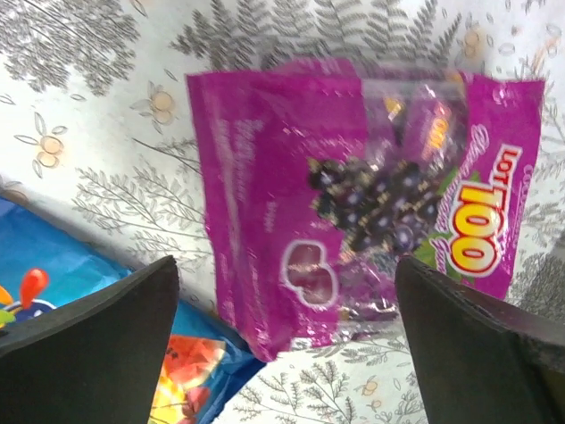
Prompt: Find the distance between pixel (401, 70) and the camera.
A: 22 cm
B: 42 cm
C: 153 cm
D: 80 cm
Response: A: 22 cm

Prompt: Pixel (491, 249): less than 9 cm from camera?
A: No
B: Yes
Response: A: No

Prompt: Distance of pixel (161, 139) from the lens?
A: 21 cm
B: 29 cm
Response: A: 21 cm

